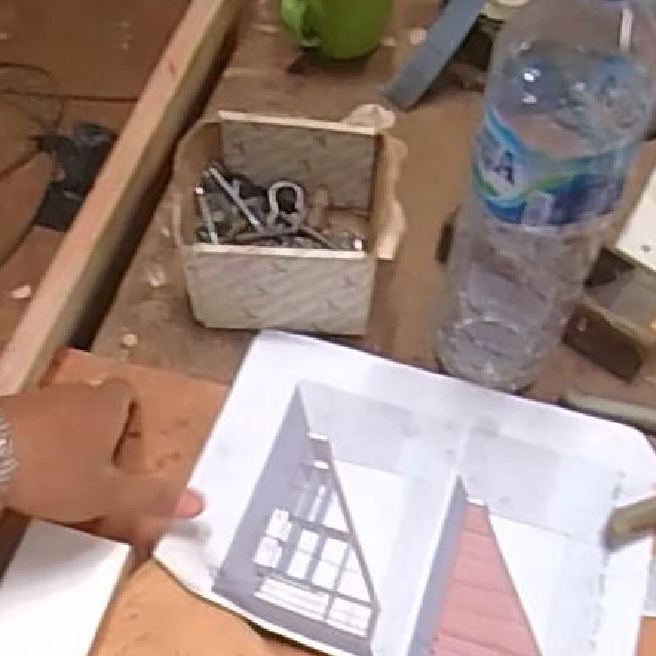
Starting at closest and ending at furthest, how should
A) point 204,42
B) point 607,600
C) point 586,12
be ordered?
point 586,12 → point 607,600 → point 204,42

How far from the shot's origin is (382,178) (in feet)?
2.060

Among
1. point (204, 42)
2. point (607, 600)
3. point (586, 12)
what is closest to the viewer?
point (586, 12)

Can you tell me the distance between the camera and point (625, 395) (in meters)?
0.626

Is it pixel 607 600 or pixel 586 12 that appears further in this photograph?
pixel 607 600

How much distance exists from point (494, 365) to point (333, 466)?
0.448 ft

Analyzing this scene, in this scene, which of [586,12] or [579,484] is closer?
[586,12]

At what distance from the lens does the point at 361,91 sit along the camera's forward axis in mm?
796

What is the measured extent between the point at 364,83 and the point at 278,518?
419 millimetres

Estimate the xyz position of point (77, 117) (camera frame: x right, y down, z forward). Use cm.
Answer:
(-47.6, -39.4, 177.0)

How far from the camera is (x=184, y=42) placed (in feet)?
2.403

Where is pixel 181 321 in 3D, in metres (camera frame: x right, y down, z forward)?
(-0.106, -0.003, 0.654)

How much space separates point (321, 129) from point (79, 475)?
318 millimetres

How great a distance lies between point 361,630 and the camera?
51.4 centimetres

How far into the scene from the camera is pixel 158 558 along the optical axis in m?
0.515

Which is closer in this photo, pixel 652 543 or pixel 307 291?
pixel 652 543

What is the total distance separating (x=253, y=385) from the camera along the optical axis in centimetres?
61.5

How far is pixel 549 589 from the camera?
1.754 ft

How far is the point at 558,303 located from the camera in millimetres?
559

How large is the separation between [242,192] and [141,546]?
0.942 ft

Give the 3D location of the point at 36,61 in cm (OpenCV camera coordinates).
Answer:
(-61.3, -55.3, 197.0)

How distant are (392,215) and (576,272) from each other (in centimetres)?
13.4

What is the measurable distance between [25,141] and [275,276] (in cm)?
132.2
